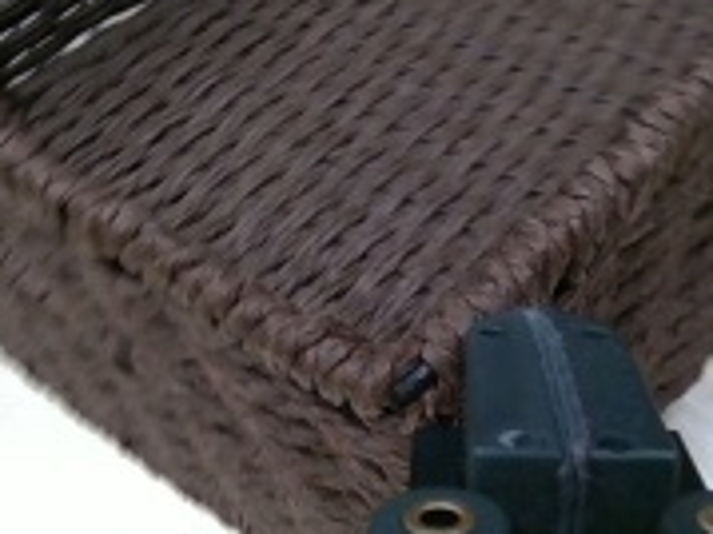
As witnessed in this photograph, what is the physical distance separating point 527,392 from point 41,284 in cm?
12.6

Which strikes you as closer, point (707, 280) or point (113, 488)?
point (707, 280)

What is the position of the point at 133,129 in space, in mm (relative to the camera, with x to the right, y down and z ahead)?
(-76, -47, 314)

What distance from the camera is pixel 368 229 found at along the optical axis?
0.27m

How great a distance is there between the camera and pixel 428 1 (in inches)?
13.43

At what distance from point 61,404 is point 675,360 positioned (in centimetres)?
16.2

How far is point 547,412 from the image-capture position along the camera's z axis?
0.08 meters

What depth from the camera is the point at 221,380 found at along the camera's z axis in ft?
0.44

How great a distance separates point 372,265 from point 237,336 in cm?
15.6

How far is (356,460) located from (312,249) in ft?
0.52

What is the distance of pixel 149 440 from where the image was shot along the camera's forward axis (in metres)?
0.21

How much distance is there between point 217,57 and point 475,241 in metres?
0.13

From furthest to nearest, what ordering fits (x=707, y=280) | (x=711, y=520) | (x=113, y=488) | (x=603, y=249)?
(x=113, y=488) → (x=707, y=280) → (x=603, y=249) → (x=711, y=520)

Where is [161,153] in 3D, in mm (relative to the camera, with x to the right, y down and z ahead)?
(-65, -38, 306)

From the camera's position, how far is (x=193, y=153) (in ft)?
1.00

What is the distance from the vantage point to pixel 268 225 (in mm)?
279

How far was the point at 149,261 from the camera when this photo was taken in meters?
0.12

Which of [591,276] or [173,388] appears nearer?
[591,276]

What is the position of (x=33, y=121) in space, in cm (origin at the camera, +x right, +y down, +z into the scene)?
(-11.3, -5.1, 32.3)

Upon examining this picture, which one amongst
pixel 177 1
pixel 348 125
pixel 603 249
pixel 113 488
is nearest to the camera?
pixel 603 249

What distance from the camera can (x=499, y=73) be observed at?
309 millimetres

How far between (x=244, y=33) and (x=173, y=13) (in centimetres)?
3.3

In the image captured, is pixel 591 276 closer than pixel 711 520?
No
